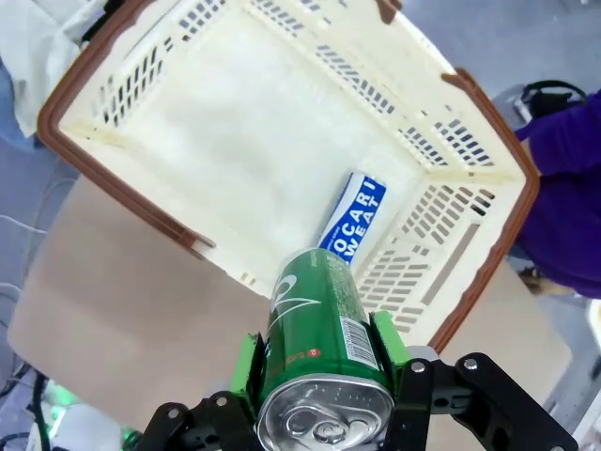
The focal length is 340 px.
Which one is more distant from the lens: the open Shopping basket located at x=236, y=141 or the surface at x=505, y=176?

The open Shopping basket located at x=236, y=141

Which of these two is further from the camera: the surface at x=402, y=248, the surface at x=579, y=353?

The surface at x=579, y=353

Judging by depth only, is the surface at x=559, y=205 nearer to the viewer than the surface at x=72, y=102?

No

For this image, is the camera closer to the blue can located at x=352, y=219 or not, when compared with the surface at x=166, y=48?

No

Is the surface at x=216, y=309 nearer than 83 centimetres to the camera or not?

Yes

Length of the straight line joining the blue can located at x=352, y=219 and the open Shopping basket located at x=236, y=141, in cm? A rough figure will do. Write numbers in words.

Seventeen centimetres

